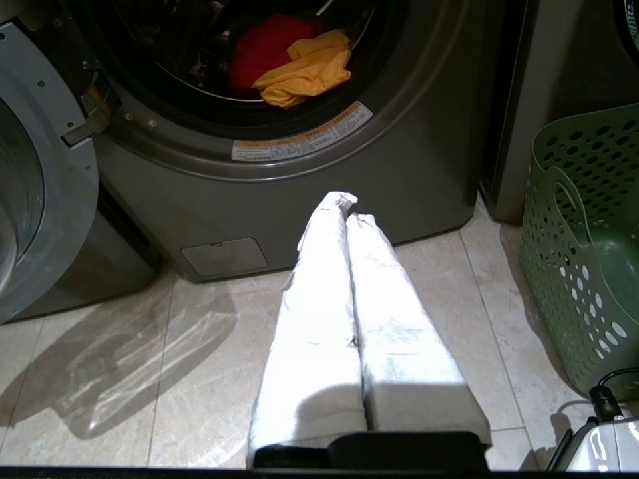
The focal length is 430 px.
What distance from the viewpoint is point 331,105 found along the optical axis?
2.321 ft

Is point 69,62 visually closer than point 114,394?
Yes

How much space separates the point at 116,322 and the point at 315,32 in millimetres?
757

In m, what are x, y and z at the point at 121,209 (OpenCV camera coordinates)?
(-0.402, -0.061, 0.860)

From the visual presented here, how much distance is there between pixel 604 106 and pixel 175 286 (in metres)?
0.91

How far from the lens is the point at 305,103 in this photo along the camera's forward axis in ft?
2.40

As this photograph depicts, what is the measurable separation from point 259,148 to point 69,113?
289 millimetres

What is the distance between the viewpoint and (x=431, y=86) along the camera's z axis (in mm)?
653

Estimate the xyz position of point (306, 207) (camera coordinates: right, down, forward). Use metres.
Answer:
(-0.026, -0.060, 0.812)

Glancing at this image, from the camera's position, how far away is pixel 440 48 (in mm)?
617

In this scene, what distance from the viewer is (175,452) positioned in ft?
2.59

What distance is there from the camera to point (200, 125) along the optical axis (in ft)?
2.29

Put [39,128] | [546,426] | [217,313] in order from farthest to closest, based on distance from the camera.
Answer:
1. [217,313]
2. [546,426]
3. [39,128]

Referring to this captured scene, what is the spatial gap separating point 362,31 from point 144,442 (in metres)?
0.84

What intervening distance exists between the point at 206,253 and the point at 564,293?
0.65 metres

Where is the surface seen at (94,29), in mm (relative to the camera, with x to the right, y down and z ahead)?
(-301, -280, 564)

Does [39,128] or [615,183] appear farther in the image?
[615,183]

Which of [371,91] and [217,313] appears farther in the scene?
[217,313]

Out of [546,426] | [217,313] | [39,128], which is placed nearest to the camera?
[39,128]

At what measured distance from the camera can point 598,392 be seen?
536 mm

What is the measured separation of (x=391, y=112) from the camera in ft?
2.28

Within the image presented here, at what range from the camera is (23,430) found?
0.87 metres

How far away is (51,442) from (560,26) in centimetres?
114.2
